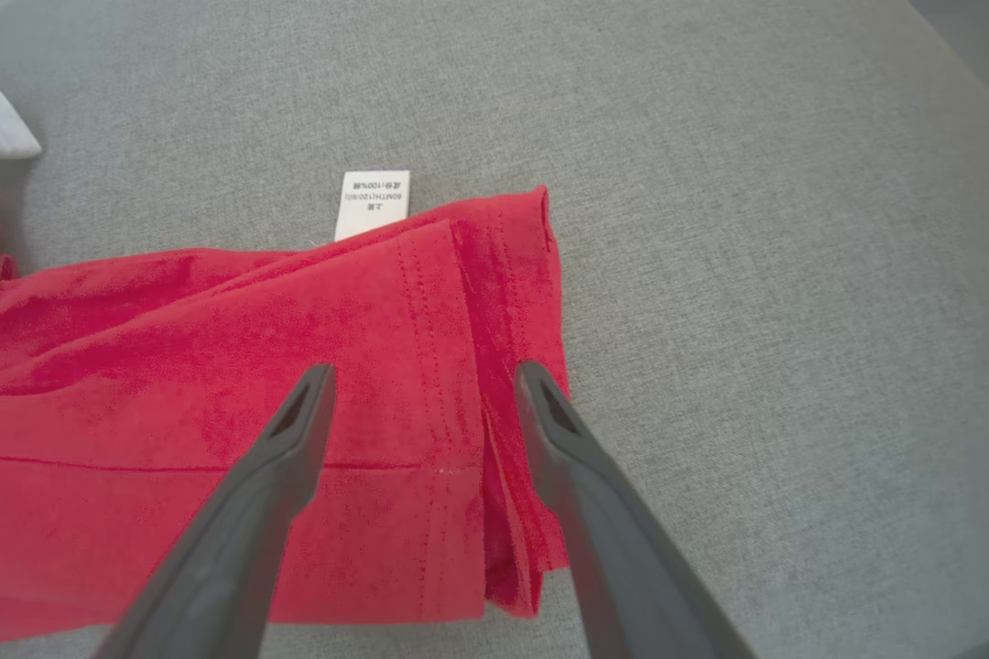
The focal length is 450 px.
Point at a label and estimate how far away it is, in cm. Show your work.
Position in the image: (373, 203)
Edges: (340, 205), (408, 205)
Apparent span = 408 − 340 = 68 px
Actual span ≈ 2.6 cm
Distance = focal length × actual span / apparent span = 450 × 2.6 / 68 = 17.2 cm
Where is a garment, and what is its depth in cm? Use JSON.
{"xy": [175, 366], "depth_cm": 15.4}
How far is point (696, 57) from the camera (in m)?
0.188
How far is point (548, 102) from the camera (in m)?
0.184
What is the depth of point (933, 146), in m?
0.170
